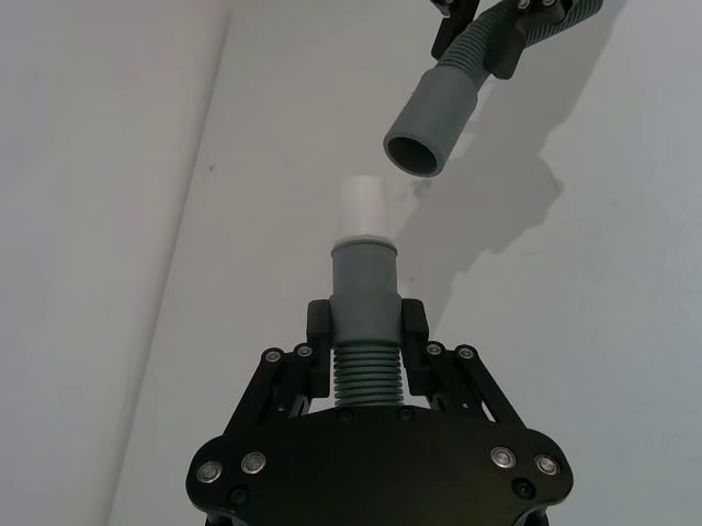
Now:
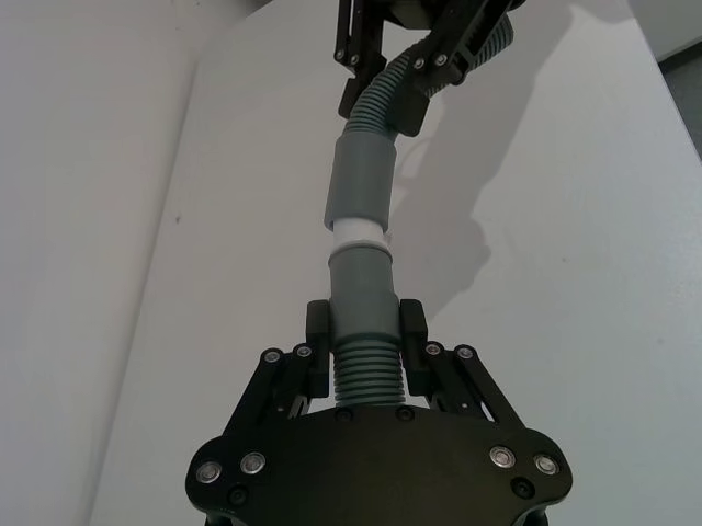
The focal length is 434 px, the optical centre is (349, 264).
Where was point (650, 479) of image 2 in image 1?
[693, 428]
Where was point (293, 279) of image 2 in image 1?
[329, 232]
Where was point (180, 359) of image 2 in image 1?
[216, 306]
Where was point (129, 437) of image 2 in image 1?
[167, 377]
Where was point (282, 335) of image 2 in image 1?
[318, 285]
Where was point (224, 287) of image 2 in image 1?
[259, 238]
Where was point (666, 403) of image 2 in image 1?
out of view
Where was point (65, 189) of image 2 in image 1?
[105, 136]
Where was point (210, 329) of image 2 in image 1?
[245, 278]
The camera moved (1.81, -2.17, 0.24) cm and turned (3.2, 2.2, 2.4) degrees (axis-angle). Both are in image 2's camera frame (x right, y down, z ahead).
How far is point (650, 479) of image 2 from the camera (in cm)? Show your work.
Match in image 1: (693, 428)
Lens distortion: small
Without the rotation = (693, 428) rotated by (-3.2, -2.2, -2.4) degrees = (681, 437)
Disparity in y = 437 − 479 = -42 px
Pixels from centre = 437 − 264 = 173 px
Depth = (focal length × move down − pixels from centre × move ahead) / disparity = (434 × (-2.17) − 173 × 0.24) / (-42) = (-941.78 − 41.52) / (-42) = -983.3 / (-42) = 23.4 cm
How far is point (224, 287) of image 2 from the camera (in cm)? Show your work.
Match in image 1: (259, 238)
Lens distortion: small
Without the rotation = (259, 238) rotated by (-3.2, -2.2, -2.4) degrees = (241, 266)
Disparity in y = 266 − 287 = -21 px
Pixels from centre = 266 − 264 = 2 px
Depth = (focal length × move down − pixels from centre × move ahead) / disparity = (434 × (-2.17) − 2 × 0.24) / (-21) = (-941.78 − 0.48) / (-21) = -942.26 / (-21) = 44.9 cm
